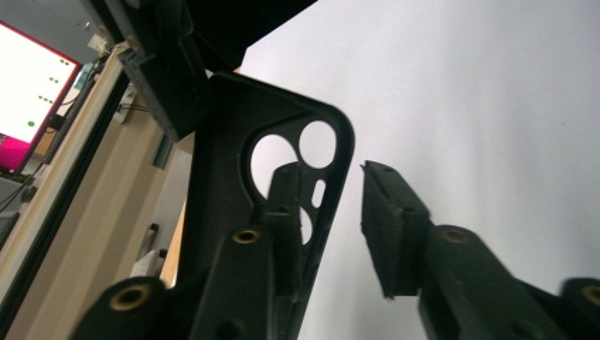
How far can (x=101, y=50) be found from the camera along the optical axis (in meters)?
1.639

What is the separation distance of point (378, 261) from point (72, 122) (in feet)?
5.519

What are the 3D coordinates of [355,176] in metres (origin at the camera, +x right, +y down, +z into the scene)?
(0.052, 0.007, 0.282)

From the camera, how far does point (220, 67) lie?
59.03 inches

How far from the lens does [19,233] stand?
3.539 ft

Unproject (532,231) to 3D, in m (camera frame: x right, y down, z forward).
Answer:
(0.134, 0.036, 0.175)

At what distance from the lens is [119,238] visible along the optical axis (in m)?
1.327

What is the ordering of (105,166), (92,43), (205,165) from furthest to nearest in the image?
(92,43), (105,166), (205,165)

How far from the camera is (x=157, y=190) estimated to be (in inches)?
58.34

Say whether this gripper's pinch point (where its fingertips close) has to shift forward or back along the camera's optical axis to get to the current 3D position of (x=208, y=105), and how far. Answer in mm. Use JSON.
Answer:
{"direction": "forward", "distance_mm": 19}

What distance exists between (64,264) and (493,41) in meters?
1.474

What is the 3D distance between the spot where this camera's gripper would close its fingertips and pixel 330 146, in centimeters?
21.2

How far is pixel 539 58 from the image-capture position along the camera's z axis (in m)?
0.212

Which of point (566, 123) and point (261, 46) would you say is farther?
point (261, 46)

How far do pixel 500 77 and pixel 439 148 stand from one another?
67 mm

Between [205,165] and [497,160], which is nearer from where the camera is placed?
[205,165]

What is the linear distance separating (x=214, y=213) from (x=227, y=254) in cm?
8.8

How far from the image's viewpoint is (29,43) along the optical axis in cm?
139.0

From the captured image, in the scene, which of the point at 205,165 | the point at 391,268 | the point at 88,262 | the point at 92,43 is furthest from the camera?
the point at 92,43

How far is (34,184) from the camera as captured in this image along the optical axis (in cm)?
127.6

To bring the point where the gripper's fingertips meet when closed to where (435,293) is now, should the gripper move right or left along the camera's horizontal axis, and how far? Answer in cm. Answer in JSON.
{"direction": "right", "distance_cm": 1.8}

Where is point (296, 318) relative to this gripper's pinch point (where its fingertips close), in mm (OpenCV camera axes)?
(-12, 55, 13)

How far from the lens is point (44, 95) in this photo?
1.436m

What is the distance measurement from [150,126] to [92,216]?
0.474 metres

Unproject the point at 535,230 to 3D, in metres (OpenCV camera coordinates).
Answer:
(0.136, 0.035, 0.175)

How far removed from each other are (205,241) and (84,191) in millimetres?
1361

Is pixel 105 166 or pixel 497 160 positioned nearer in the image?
pixel 497 160
